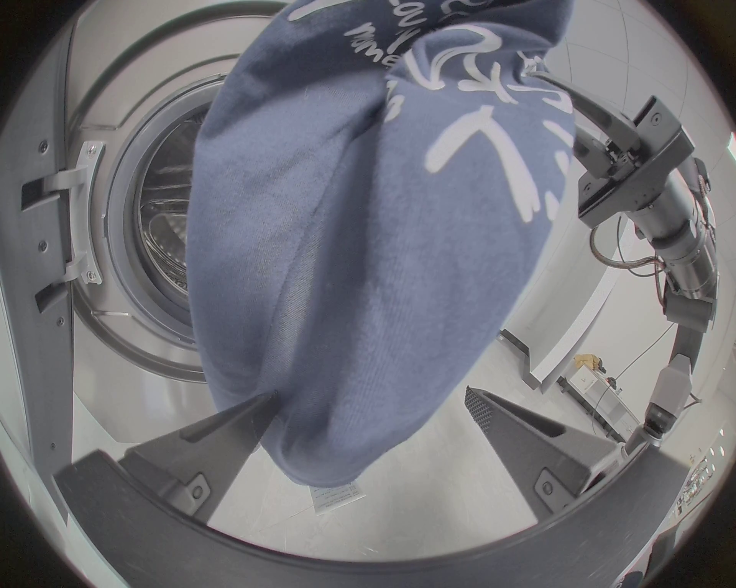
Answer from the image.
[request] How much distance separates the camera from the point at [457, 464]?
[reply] 1.7 feet
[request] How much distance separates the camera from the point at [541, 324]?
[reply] 6.2 feet
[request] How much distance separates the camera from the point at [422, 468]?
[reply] 1.5 feet
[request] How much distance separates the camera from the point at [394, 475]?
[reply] 1.4 feet
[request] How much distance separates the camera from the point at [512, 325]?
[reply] 7.0 feet
